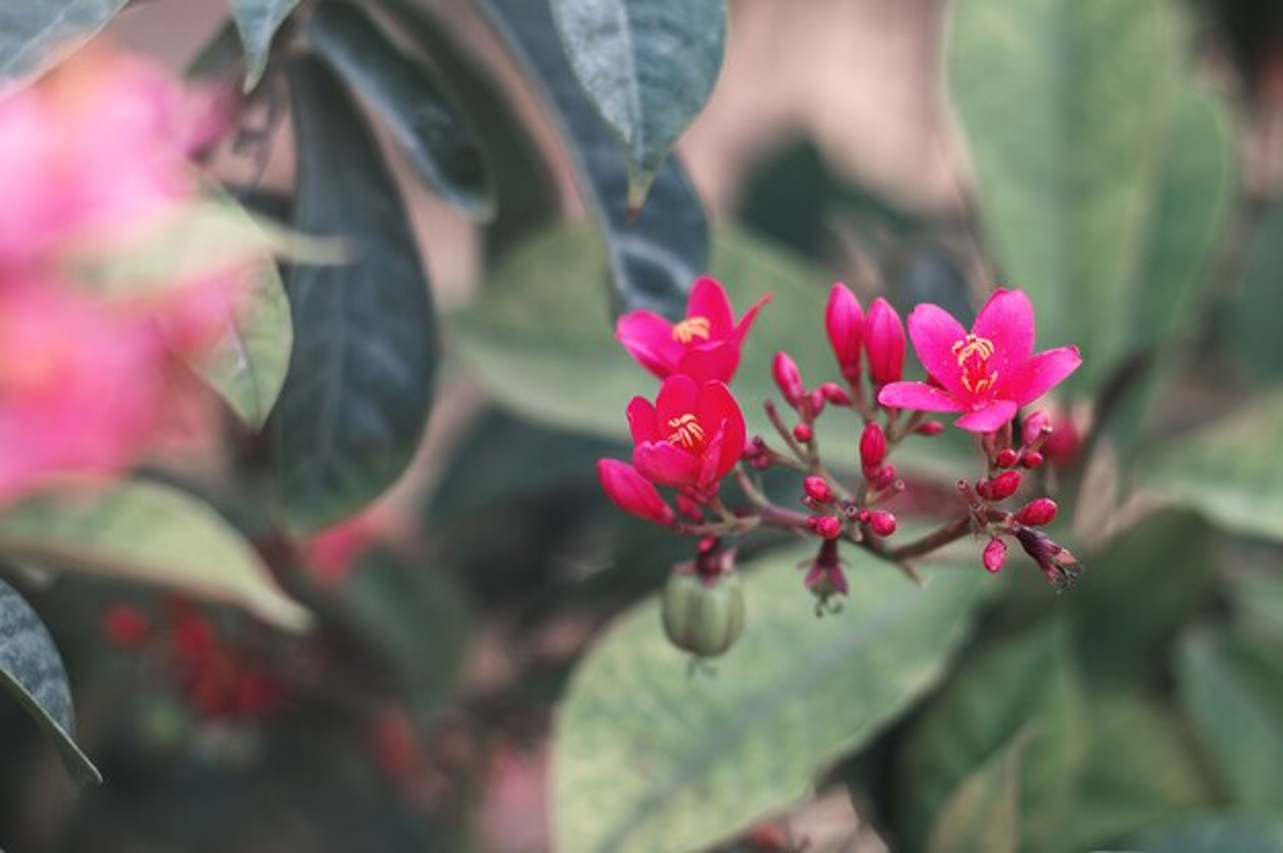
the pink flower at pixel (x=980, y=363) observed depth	36 cm.
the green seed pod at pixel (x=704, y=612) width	1 cm.
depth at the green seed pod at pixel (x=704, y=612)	37 cm.
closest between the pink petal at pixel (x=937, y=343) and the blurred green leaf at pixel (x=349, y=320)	The pink petal.
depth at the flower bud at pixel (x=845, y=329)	38 cm.
